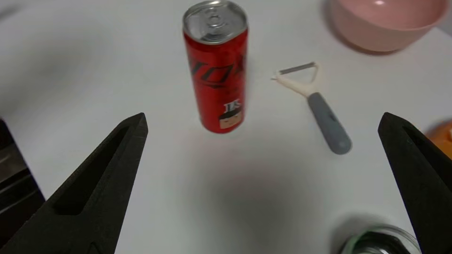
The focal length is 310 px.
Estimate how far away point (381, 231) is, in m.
0.273
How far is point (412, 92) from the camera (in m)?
0.413
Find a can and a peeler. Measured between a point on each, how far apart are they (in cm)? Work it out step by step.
Can: pixel (215, 20), depth ≈ 25.6 cm
Peeler: pixel (338, 141), depth ≈ 35.2 cm
Gap in the image plane ≈ 17.1 cm
Depth gap = 35.2 − 25.6 = 9.6 cm
Distance = √(gap in the image plane² + depth gap²) = √(17.1² + 9.6²) = 19.6 cm
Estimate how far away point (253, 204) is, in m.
0.332
